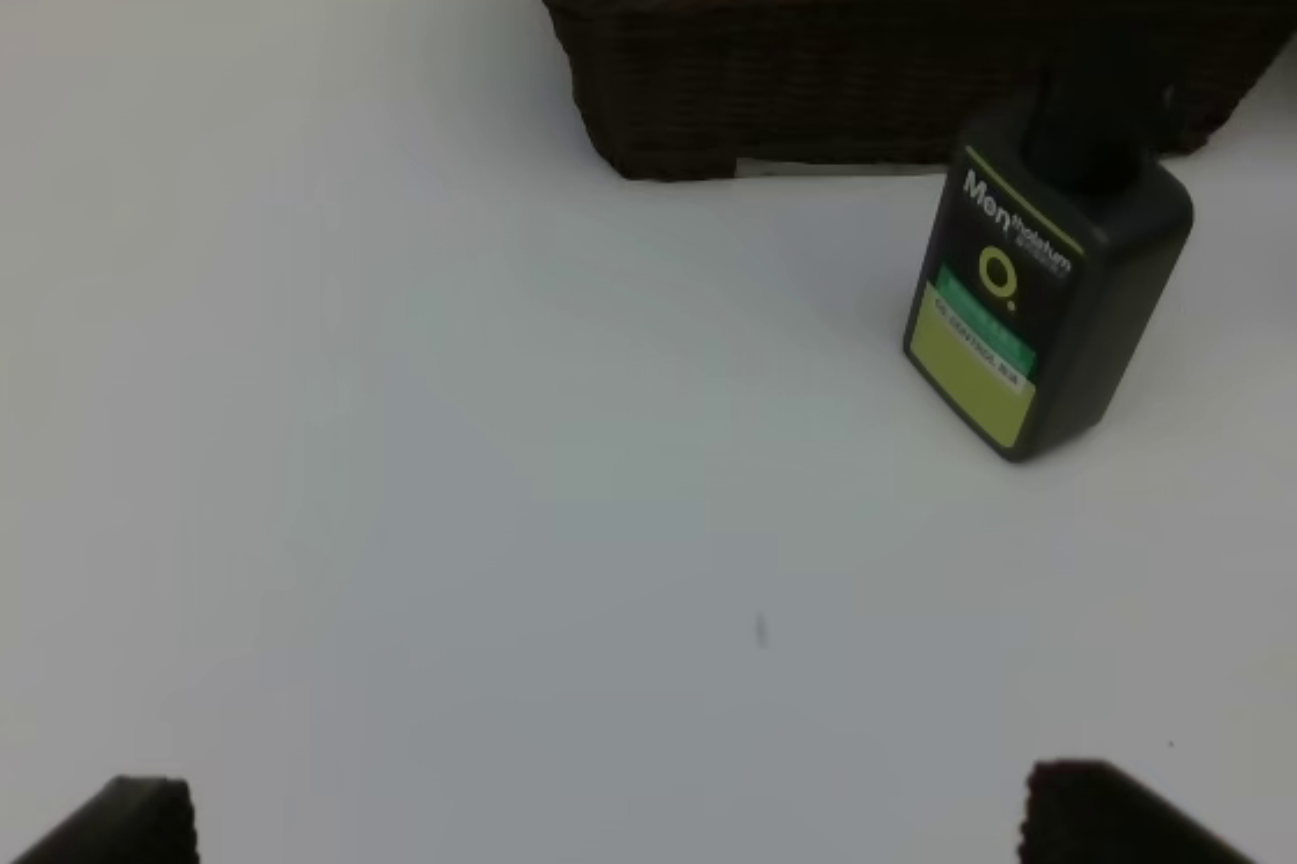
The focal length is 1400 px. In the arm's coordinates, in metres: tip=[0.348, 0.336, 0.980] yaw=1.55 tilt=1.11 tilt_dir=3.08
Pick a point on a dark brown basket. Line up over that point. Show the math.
Dark brown basket: pixel (834, 70)
Spot straight below the gripper: below the picture
Offset right in the picture ≈ 0.101 m
Offset up in the picture ≈ 0.352 m
Picture right, in the arm's axes = (cos(yaw), sin(yaw)) = (cos(1.55), sin(1.55)) = (0.021, 1.000)
Picture up, in the arm's axes = (-sin(yaw), cos(yaw)) = (-1.000, 0.021)
Move = offset right × picture right + offset up × picture up = 0.101 × (0.021, 1.000) + 0.352 × (-1.000, 0.021) = (-0.350, 0.108) m
Goal = tip + move = (0.348, 0.336) + (-0.350, 0.108) = (-0.002, 0.444) m
Length of the move = √((-0.350)² + 0.108²) = 0.366 m
Lined up to begin with (within 0.02 m)? 0.366 ≥ 0.02, so no
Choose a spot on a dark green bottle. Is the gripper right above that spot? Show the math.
Dark green bottle: pixel (1043, 290)
Spot straight below the gripper: below the picture
Offset right in the picture ≈ 0.137 m
Offset up in the picture ≈ 0.227 m
Picture right, in the arm's axes = (cos(yaw), sin(yaw)) = (cos(1.55), sin(1.55)) = (0.021, 1.000)
Picture up, in the arm's axes = (-sin(yaw), cos(yaw)) = (-1.000, 0.021)
Move = offset right × picture right + offset up × picture up = 0.137 × (0.021, 1.000) + 0.227 × (-1.000, 0.021) = (-0.224, 0.142) m
Goal = tip + move = (0.348, 0.336) + (-0.224, 0.142) = (0.124, 0.478) m
Length of the move = √((-0.224)² + 0.142²) = 0.265 m
Lined up (within 0.02 m)? 0.265 ≥ 0.02, so no
